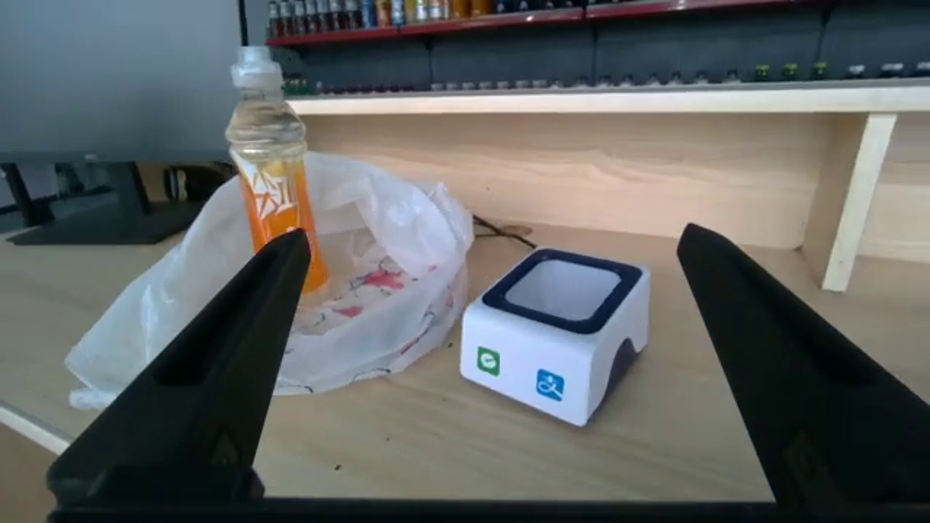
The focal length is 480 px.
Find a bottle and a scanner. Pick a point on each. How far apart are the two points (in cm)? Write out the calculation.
Bottle: pixel (271, 175), depth ≈ 41.5 cm
Scanner: pixel (561, 342), depth ≈ 28.2 cm
Gap across the image ≈ 25.6 cm
Depth gap = 41.5 - 28.2 = 13.3 cm
Total distance = √(gap across the image² + depth gap²) = √(25.6² + 13.3²) = 28.8 cm
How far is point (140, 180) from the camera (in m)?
0.78
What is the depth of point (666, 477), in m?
0.26
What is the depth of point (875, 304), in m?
0.39
